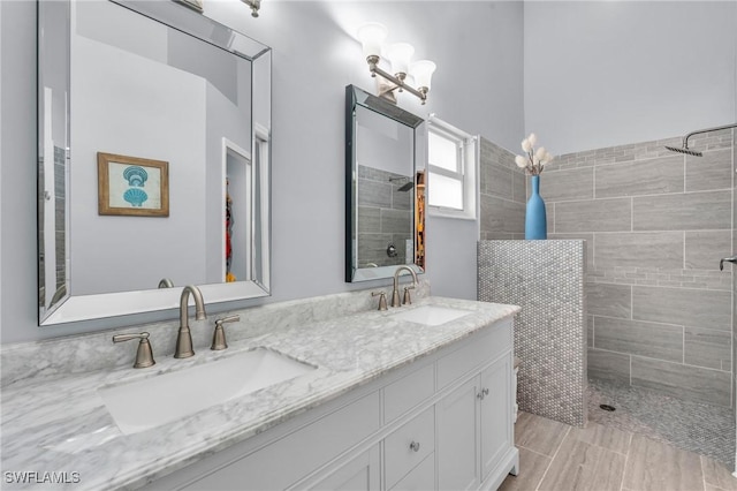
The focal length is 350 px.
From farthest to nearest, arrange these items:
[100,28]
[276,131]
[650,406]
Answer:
[650,406] > [276,131] > [100,28]

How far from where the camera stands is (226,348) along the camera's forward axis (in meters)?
1.11

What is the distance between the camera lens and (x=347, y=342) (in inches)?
46.5

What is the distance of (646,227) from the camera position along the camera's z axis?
109 inches

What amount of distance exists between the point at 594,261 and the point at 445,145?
1702 millimetres

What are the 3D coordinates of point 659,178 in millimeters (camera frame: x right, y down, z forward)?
(2279, -528, 2736)

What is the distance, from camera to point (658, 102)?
9.09 ft

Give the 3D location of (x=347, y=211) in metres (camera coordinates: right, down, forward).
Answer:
(-0.10, -0.16, 1.65)

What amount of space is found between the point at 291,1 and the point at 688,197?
119 inches

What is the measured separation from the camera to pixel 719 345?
8.23 feet

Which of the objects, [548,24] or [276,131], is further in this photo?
[548,24]

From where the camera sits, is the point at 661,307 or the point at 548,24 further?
the point at 548,24

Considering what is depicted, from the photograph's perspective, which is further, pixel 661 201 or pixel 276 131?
pixel 661 201

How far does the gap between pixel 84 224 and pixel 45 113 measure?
0.91 ft

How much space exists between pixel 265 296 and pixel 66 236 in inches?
24.0

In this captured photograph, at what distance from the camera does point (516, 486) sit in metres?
1.74

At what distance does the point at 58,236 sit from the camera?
2.88 feet

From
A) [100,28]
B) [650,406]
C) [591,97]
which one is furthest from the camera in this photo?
[591,97]

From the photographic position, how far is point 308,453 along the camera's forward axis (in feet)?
2.62

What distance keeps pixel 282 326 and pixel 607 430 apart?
220 cm

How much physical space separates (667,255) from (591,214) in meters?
0.61

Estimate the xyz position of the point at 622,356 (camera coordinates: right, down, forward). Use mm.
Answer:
(2098, 918, 2885)

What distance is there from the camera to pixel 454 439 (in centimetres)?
134
